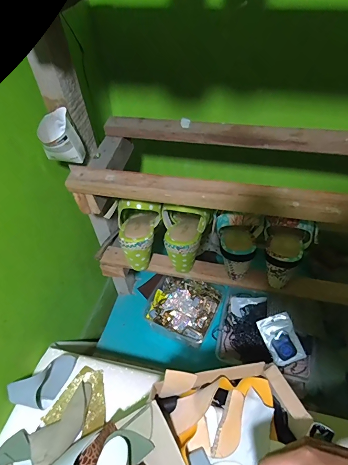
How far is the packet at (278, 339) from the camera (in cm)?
66.1
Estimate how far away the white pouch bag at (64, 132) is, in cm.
48.1
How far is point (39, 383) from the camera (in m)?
0.526
